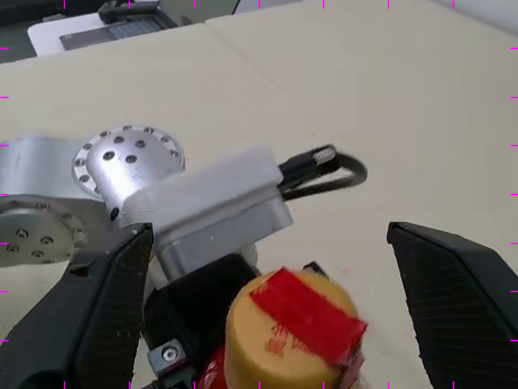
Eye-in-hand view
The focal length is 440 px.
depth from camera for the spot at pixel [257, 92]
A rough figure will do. It's about 0.55 m away.
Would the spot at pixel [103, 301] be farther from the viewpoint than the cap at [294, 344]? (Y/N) N
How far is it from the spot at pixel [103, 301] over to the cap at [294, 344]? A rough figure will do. Approximately 0.04 m.
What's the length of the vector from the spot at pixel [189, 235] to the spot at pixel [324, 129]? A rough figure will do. My estimate is 0.38 m.
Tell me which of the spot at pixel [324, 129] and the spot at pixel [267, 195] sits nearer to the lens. The spot at pixel [267, 195] is nearer.
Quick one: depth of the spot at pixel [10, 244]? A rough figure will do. Approximately 0.20 m.
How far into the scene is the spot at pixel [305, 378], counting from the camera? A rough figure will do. Depth: 0.09 m.
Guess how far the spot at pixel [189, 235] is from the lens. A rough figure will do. I'd say 0.13 m.
